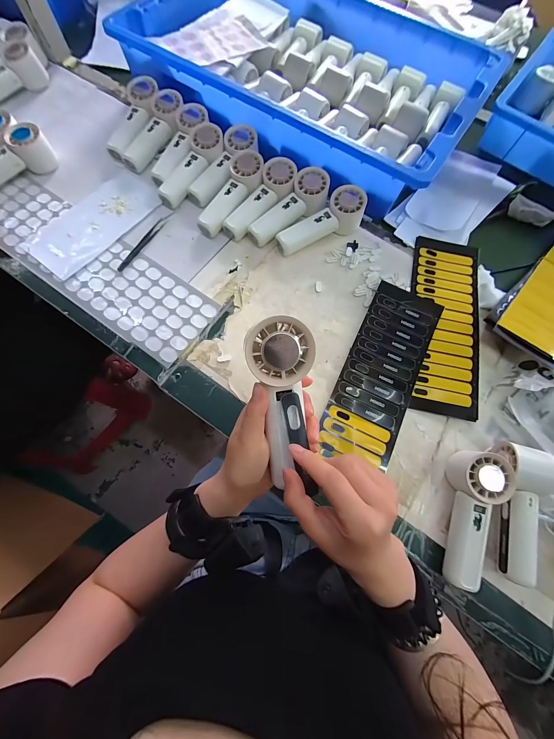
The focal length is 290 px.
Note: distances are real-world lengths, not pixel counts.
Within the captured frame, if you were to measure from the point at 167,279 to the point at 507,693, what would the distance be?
6.097ft

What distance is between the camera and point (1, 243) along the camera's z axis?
0.491 metres

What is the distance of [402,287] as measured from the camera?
0.481m

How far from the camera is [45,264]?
0.474 m

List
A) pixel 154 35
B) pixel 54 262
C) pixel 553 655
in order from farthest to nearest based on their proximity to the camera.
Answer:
pixel 154 35 → pixel 54 262 → pixel 553 655

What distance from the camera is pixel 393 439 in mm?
402

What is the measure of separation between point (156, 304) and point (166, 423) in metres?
0.747

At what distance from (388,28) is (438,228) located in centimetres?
53.7

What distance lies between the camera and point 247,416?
241mm

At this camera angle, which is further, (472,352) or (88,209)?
(88,209)

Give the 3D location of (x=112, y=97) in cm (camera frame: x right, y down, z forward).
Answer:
(-36.4, -60.1, 63.4)

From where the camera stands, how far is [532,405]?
1.385 ft

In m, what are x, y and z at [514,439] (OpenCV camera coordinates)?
(0.342, 0.101, 0.412)

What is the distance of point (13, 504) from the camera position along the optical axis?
65.3 centimetres

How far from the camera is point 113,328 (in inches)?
17.30

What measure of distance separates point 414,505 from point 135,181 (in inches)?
28.43

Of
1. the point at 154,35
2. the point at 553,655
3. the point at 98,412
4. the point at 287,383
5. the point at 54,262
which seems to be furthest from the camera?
the point at 98,412

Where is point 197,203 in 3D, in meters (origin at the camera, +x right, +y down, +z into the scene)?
(-0.146, -0.303, 0.525)

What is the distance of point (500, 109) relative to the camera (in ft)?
1.898

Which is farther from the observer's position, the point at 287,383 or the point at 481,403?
the point at 481,403

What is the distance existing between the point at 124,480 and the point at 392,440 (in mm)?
1033

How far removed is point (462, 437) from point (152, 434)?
3.366 feet

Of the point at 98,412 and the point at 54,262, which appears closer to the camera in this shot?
the point at 54,262
